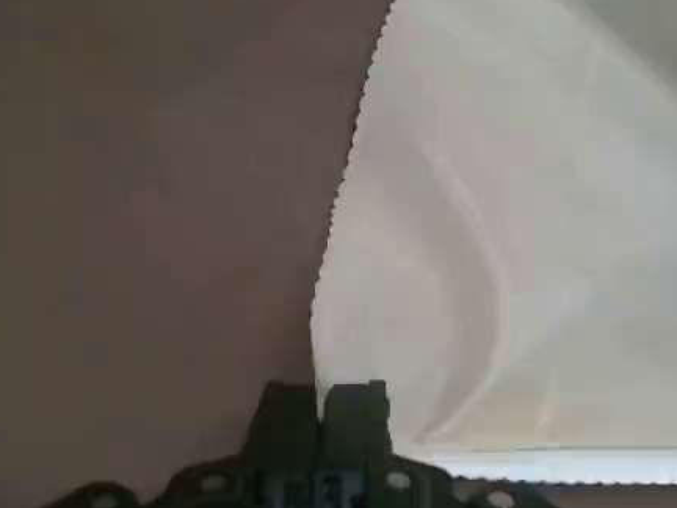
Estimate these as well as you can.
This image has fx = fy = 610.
How far from the camera would you say the spot at pixel x=60, y=115 is (meters)? Just the number.
0.208

What's the range from the camera to the spot at pixel x=14, y=370 (meters)? Just the number.
0.196

How far would I have to move to get from the spot at pixel x=130, y=240 to the spot at pixel x=14, y=370 in a straight line (meters)? Just the number.
0.053

Work out how far the spot at pixel x=35, y=123 is from the camera's viewpoint. Answer in meters. Just the number.
0.207

